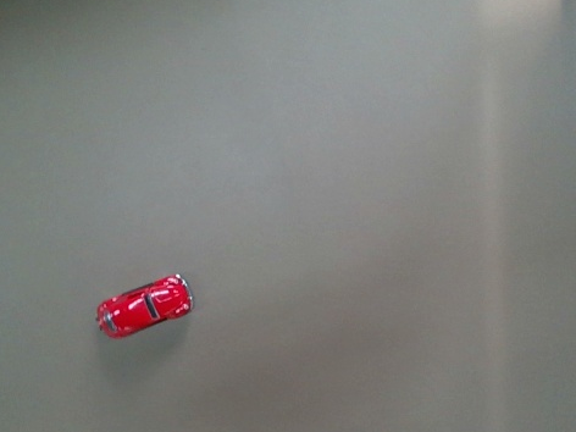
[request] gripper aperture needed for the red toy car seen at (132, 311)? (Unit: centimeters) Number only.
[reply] 4.4
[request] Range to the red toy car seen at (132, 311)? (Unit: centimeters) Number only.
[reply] 52.0
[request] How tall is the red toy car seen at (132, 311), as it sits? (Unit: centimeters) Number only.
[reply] 3.3
